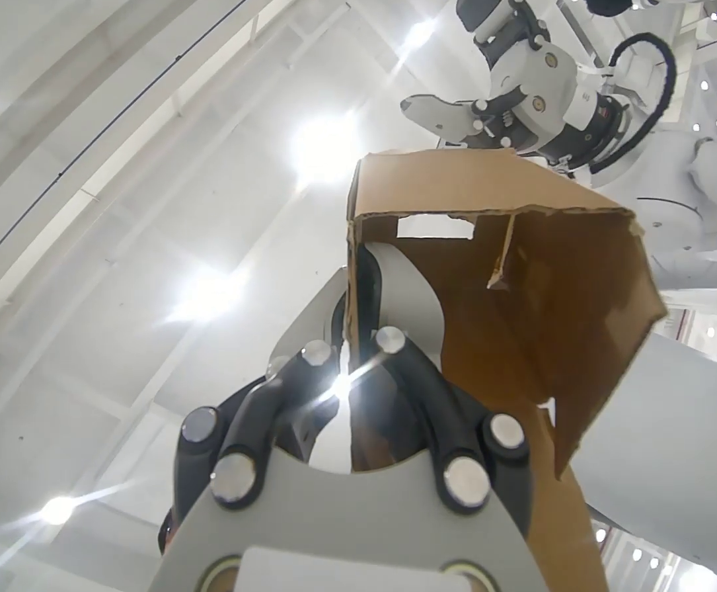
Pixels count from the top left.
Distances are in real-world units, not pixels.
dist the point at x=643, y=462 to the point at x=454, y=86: 198 inches
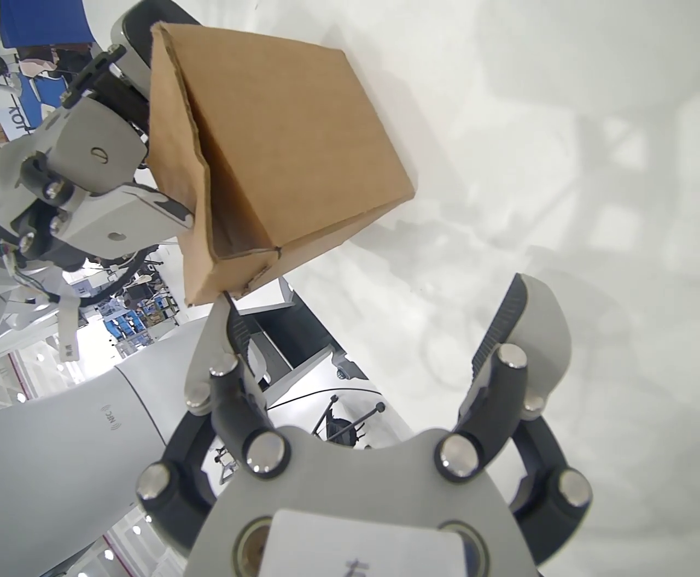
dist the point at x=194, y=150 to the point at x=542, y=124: 5 inches
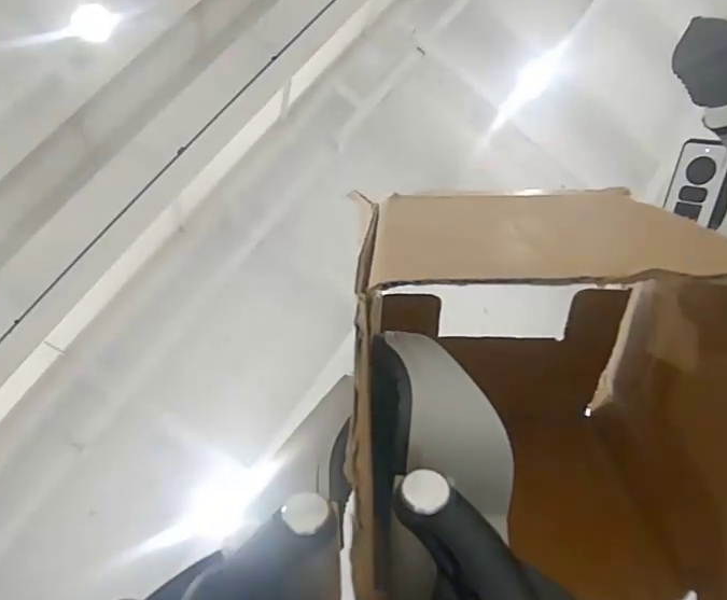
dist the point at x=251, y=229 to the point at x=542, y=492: 177 inches
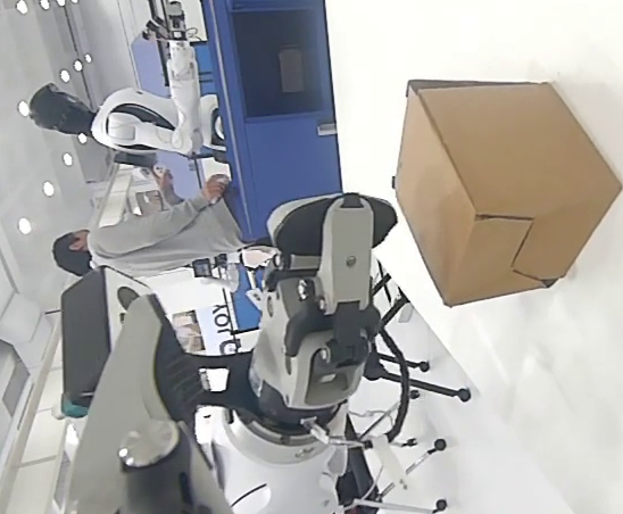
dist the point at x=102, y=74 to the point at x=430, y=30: 269 inches
